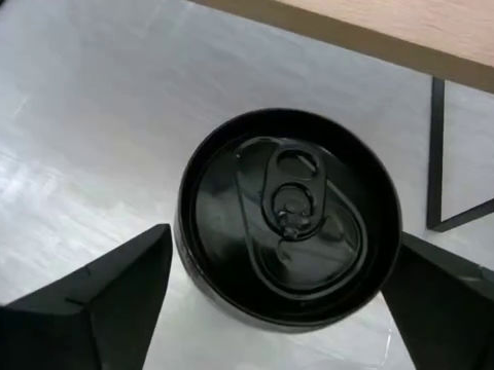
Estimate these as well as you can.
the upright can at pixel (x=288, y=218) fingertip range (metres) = 0.015
